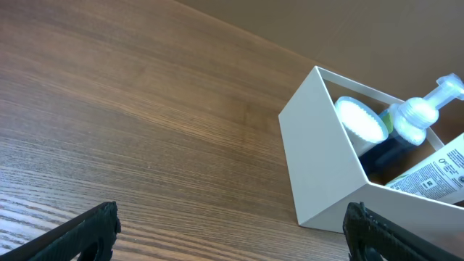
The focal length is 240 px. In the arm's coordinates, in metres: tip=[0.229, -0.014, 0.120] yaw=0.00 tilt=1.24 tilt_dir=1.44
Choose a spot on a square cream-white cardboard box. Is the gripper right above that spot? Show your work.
Square cream-white cardboard box: at (330, 183)
Going straight down, the gripper lands: below the image
Error right in the image ≈ 0.139 m
Error up in the image ≈ 0.089 m
Image right, in the arm's axes = (cos(yaw), sin(yaw)) = (cos(0.00), sin(0.00)) = (1.000, 0.000)
Image up, in the arm's axes = (-sin(yaw), cos(yaw)) = (0.000, 1.000)
Move = error right · image right + error up · image up = 0.139 · (1.000, 0.000) + 0.089 · (0.000, 1.000) = (0.139, 0.089) m
New position = tip + move = (0.229, -0.014) + (0.139, 0.089) = (0.368, 0.075) m
Distance to move = √(0.139² + 0.089²) = 0.165 m
Lined up (within 0.02 m)? 0.165 ≥ 0.02, so no
